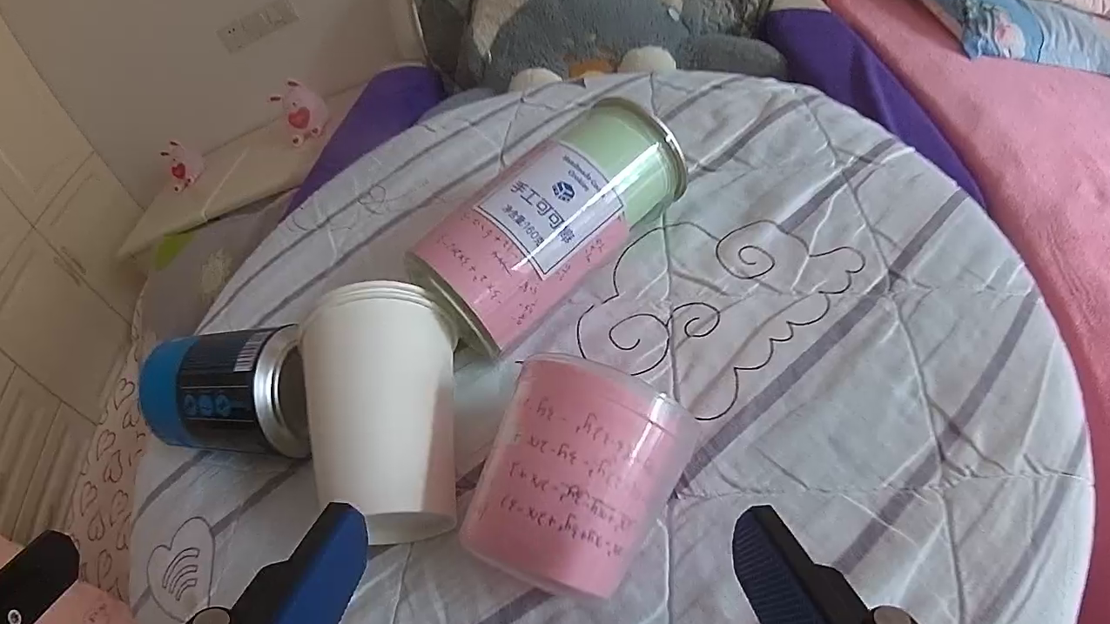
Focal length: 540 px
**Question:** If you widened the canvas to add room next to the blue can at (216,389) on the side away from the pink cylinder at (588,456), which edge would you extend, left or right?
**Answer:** Left.

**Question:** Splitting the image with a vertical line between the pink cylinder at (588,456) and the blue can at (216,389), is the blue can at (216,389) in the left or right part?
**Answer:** Left.

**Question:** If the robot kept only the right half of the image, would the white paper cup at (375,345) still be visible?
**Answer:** No.

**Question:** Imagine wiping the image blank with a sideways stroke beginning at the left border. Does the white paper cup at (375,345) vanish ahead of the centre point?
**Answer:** Yes.

